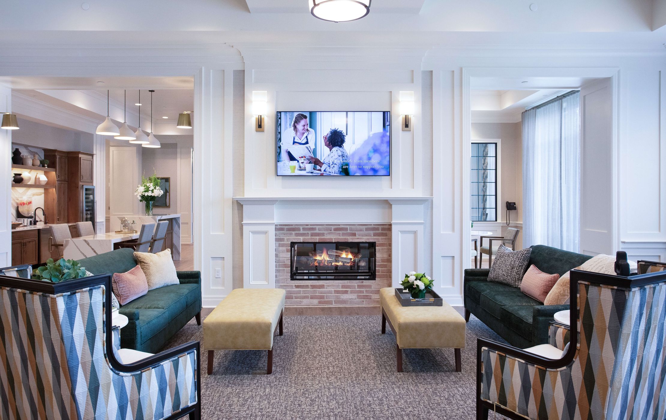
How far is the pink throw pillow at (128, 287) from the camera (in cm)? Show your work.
Edge pixels: (113, 293), (145, 276)
True size ≈ 28.4 cm
Size in the image = √((145 - 113)² + (293 - 276)²) = 36 px
Focal length ≈ 380 px
Distance from the camera = focal length × true size / size in the image = 380 × 28.4 / 36 = 299.8 cm
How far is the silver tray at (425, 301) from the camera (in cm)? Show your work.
Edge pixels: (395, 296), (442, 299)
True size ≈ 35.5 cm
Size in the image = √((442 - 395)² + (299 - 296)²) = 47 px
Distance from the camera = focal length × true size / size in the image = 380 × 35.5 / 47 = 287.0 cm
